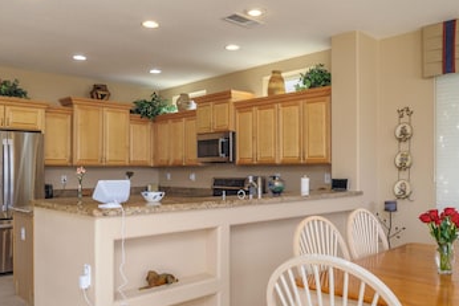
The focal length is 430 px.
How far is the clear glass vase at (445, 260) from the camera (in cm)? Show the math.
Endpoints: (444, 242), (443, 274)
Actual size ≈ 16.2 cm
Size in pixels = √((444 − 443)² + (274 − 242)²) = 32 px
Distance = focal length × actual size ÷ size in pixels = 430 × 16.2 ÷ 32 = 217.7 cm
